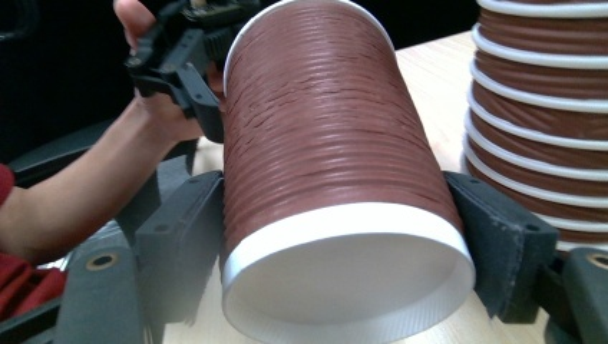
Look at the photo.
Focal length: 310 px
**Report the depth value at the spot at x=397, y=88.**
3.5 in

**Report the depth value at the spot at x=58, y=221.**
11.8 in

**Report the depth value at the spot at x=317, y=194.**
2.4 in

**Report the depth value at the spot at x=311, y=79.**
3.1 in

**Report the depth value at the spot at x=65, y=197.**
11.7 in

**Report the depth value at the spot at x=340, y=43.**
3.4 in

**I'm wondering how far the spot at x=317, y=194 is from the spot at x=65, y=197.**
13.0 in

